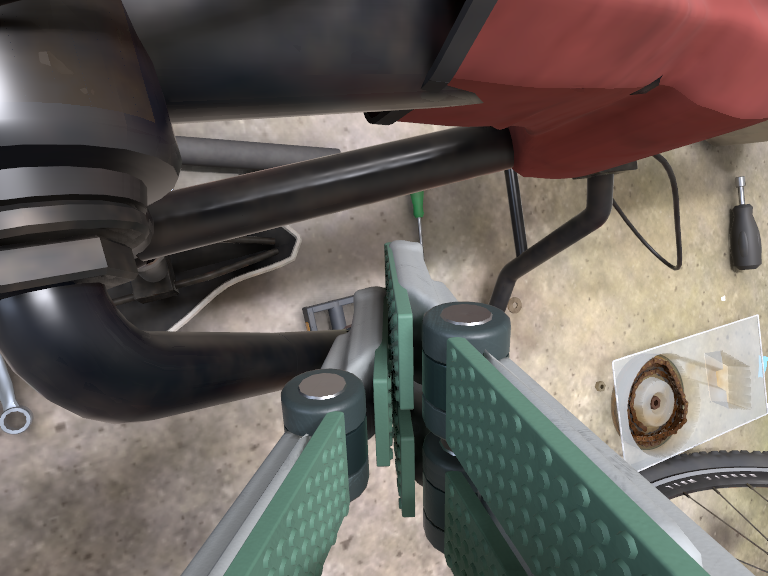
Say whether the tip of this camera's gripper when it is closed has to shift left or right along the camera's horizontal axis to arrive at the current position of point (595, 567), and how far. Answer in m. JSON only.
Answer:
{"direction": "right", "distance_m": 0.025}

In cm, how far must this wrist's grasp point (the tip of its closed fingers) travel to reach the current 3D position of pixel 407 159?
16.2

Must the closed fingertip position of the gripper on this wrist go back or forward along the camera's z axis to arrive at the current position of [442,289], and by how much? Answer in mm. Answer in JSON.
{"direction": "back", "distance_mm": 22}

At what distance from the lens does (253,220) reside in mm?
288

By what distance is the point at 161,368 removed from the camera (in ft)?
0.33

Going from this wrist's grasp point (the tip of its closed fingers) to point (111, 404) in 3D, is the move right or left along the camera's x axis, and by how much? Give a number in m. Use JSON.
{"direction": "left", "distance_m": 0.051}

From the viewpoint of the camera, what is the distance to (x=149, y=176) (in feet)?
0.31

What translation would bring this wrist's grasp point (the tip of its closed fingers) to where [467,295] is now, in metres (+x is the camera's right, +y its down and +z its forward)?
(0.102, -0.009, 0.471)

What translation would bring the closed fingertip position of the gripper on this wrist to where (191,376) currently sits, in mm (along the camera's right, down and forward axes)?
(-42, 0, -68)

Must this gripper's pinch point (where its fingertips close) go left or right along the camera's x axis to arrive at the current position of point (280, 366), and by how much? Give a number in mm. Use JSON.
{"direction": "left", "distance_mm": 30}

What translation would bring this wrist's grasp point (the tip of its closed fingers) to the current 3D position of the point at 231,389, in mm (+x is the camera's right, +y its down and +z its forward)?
(-38, 5, -53)

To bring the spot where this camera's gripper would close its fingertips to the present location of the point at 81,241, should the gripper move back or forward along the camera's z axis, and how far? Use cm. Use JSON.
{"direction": "back", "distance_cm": 9.2}

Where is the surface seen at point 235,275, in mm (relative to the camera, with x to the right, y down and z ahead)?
(-137, -12, 476)

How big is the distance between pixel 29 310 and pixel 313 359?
8.7 centimetres

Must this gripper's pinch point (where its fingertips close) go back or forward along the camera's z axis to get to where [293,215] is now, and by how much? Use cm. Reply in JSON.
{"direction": "forward", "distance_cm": 12.2}

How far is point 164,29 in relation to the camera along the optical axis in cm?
9.2

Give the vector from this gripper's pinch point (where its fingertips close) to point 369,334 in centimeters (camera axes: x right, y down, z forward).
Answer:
(-0.6, -0.5, -2.6)

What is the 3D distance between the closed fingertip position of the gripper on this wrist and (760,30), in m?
0.18
